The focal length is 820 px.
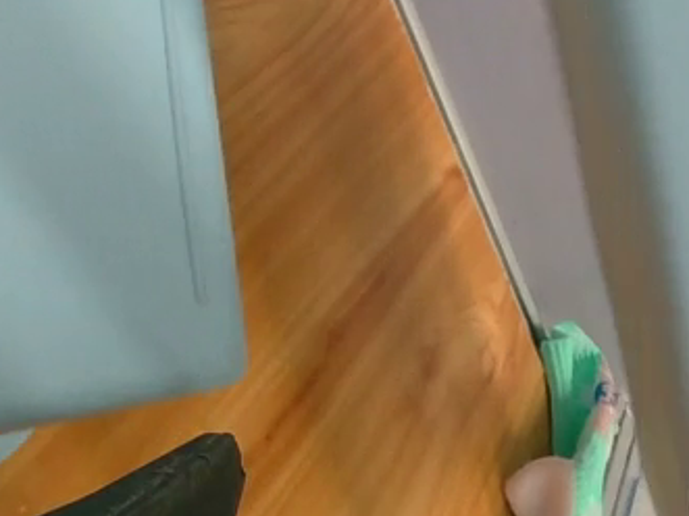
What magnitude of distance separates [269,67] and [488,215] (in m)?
0.182

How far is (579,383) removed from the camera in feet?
1.587

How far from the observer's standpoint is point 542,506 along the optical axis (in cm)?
40.3

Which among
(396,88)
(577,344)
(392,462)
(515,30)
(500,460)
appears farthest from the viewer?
(577,344)

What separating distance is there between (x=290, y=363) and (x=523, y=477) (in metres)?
0.171

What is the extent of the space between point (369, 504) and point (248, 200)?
133 millimetres

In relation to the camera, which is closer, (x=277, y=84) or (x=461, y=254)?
(x=277, y=84)

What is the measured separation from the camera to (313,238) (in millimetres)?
327

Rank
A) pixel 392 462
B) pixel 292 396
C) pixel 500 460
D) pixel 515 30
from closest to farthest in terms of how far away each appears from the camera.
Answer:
1. pixel 292 396
2. pixel 392 462
3. pixel 500 460
4. pixel 515 30

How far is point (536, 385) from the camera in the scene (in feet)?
1.559

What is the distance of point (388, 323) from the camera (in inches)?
14.13

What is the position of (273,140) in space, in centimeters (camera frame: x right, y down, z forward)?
(-2.5, -4.3, 31.7)

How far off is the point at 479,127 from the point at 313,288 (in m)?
0.191

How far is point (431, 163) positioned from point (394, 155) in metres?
0.033

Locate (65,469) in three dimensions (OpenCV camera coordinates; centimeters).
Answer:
(-7.5, 5.8, 22.8)

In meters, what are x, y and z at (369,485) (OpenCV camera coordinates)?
(0.010, 0.095, 0.333)

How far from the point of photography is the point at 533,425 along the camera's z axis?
465mm

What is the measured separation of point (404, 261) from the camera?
37.7cm

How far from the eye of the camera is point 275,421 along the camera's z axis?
0.295 metres

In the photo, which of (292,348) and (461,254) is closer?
(292,348)

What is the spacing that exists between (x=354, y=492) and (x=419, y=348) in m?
0.080

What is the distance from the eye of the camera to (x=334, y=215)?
0.339 metres

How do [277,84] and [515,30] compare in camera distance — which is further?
[515,30]
